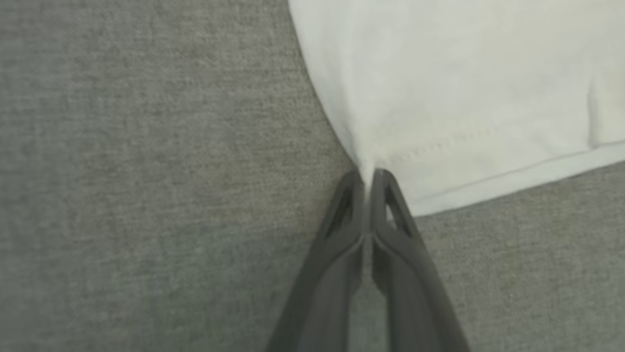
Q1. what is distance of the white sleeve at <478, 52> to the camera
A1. 4.0in

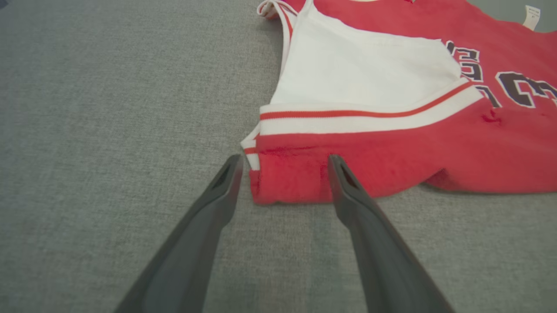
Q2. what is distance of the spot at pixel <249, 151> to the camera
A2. 4.8in

